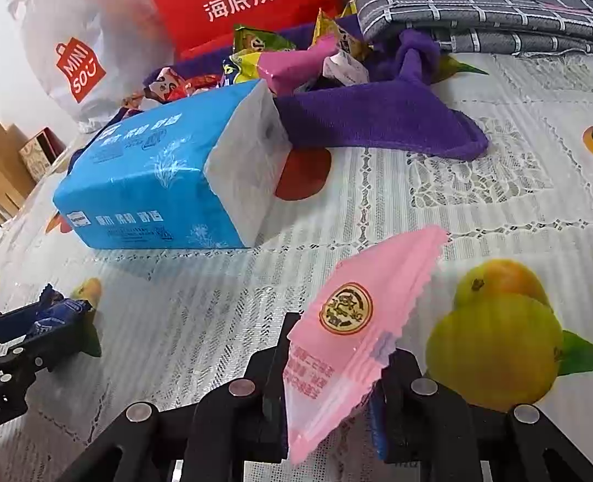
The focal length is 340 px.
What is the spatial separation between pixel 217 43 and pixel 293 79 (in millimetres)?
238

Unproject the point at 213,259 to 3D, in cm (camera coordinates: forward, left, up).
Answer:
(18.1, 4.6, -1.0)

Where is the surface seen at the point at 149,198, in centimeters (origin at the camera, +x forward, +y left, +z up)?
(16.6, 7.8, 2.2)

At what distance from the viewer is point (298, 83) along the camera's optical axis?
0.747 feet

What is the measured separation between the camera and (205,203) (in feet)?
0.514

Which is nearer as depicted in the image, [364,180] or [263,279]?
[263,279]

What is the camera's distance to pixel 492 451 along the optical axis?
6.0 centimetres

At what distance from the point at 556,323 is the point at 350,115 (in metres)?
0.158

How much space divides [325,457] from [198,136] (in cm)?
14.7

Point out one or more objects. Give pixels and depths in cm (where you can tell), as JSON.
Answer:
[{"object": "pink snack packet", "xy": [364, 297]}, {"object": "blue packet", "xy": [63, 311], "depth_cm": 17.6}]

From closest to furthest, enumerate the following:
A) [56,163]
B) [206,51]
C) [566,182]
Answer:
[566,182]
[206,51]
[56,163]

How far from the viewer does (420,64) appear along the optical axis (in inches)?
7.75

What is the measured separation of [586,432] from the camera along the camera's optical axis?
67 mm

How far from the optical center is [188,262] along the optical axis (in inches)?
7.34

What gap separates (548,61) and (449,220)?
0.779 ft

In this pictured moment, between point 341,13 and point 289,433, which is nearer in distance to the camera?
point 289,433

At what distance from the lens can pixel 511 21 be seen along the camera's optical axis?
20.7 centimetres

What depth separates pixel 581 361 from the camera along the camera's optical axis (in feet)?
0.274
